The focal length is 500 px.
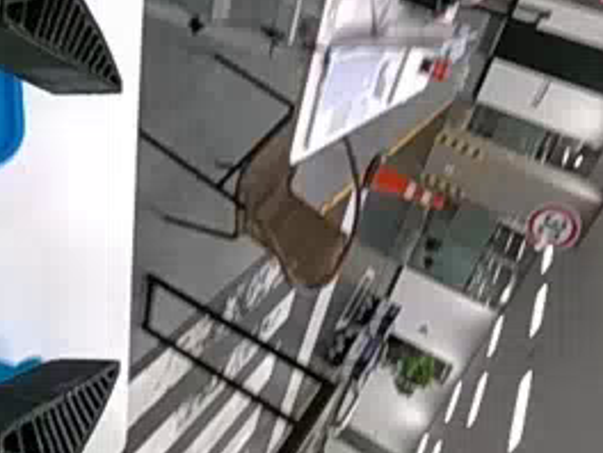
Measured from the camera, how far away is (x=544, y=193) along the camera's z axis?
744.8cm

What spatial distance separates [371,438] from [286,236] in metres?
8.063

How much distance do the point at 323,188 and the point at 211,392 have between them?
6.061ft

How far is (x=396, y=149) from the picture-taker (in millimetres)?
6015

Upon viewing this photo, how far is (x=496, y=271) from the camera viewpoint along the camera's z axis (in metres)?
9.831

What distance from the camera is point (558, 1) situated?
8.214 m

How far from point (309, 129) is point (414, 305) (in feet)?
29.712

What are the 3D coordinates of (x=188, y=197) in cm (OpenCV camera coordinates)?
(-50.9, -12.8, 222.3)

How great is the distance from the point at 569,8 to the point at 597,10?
409 mm

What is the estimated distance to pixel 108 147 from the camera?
1.684 feet

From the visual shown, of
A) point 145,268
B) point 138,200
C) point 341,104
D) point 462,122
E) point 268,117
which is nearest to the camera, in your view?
point 341,104

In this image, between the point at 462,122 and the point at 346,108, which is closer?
the point at 346,108

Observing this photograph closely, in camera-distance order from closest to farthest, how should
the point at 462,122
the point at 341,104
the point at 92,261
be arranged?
the point at 92,261 → the point at 341,104 → the point at 462,122

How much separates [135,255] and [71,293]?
153.8 cm

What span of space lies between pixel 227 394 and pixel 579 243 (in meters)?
5.759

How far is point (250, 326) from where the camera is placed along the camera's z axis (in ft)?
12.414

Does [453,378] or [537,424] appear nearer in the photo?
[537,424]

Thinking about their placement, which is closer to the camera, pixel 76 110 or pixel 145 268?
pixel 76 110

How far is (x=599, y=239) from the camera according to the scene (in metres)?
6.342

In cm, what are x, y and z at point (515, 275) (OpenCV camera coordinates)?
(420.5, 97.2, 975.2)

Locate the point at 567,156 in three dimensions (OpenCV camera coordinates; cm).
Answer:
(488.9, -128.1, 908.3)

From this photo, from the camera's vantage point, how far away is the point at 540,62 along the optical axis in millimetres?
8748

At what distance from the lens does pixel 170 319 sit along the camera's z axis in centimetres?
253.6
